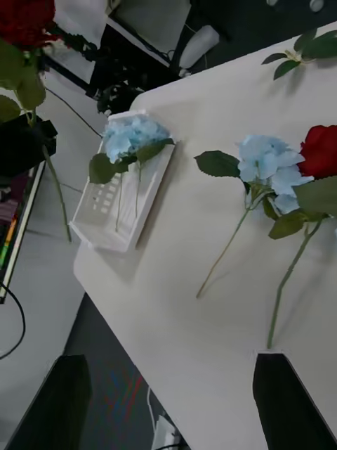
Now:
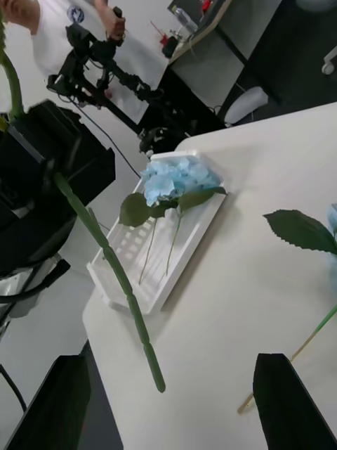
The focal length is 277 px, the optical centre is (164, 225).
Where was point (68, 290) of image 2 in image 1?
[54, 255]
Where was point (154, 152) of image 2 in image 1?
[111, 112]
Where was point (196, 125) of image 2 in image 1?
[147, 79]
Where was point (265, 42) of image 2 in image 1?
out of view
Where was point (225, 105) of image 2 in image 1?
[178, 49]
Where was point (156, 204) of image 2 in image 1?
[119, 160]
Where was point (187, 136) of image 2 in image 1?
[140, 91]
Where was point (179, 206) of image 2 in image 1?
[138, 160]
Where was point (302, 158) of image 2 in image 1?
[230, 106]
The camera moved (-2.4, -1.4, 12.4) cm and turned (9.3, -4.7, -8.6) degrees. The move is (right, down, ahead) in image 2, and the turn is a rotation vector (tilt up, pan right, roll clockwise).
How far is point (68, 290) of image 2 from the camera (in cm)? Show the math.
Same point in image 1: (54, 255)
Lens distortion: small
With the camera's turn undone = (54, 255) rotated by (-9.3, 4.7, 8.6) degrees = (70, 285)
Parallax in y = 285 − 290 = -5 px, too small to triangulate
Estimated depth ≈ 229.3 cm
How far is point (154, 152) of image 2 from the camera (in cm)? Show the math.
Same point in image 1: (111, 112)
Lens distortion: small
With the camera's turn undone = (111, 112) rotated by (-9.3, 4.7, 8.6) degrees = (149, 158)
Parallax in y = 158 − 152 = 6 px, too small to triangulate
Estimated depth ≈ 112.8 cm
